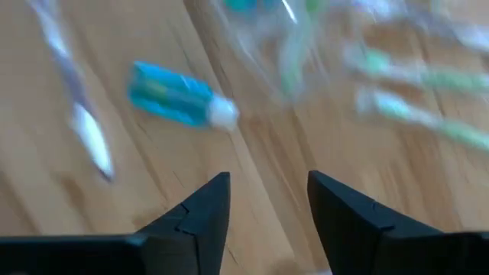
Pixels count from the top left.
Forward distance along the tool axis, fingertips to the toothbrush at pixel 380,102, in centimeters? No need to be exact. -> About 11 centimeters.
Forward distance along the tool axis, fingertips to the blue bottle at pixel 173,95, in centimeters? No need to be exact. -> About 10 centimeters.
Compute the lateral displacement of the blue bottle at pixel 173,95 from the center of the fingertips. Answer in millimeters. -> 71 millimeters to the left.
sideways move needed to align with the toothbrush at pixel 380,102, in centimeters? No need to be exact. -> 10 centimeters to the right.
